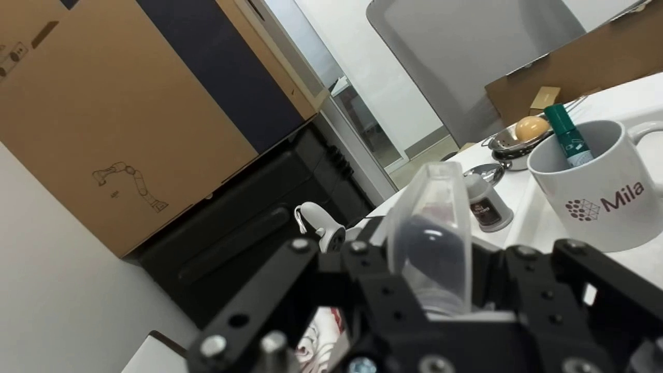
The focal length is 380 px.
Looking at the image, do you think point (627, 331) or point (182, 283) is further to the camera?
point (182, 283)

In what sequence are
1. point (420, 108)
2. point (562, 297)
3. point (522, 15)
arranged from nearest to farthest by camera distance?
point (562, 297) < point (522, 15) < point (420, 108)

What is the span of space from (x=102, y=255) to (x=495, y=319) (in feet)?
4.18

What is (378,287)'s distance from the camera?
0.10 metres

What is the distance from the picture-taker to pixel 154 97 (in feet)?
3.15

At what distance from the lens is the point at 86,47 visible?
3.086ft

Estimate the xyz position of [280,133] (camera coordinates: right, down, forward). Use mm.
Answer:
(-128, -134, 965)

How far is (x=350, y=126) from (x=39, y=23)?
930 millimetres

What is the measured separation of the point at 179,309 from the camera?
1.23 m

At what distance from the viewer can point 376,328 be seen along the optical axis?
8.4cm

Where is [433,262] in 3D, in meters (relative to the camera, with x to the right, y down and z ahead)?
(0.038, 0.029, 0.142)

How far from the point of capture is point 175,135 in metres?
0.99

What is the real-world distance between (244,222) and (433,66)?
0.69 metres

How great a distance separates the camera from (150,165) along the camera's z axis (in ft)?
3.38

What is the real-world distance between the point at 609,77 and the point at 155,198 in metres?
1.20

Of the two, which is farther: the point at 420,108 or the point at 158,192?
the point at 420,108

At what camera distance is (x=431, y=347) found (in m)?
0.08

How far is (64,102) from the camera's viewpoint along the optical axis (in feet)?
3.27

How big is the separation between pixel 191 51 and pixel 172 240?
0.55 meters

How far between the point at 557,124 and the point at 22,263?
1179mm

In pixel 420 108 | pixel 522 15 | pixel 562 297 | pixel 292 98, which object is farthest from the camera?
pixel 420 108

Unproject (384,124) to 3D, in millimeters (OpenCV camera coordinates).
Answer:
(506, -588, 3597)

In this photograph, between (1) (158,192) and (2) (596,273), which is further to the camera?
(1) (158,192)
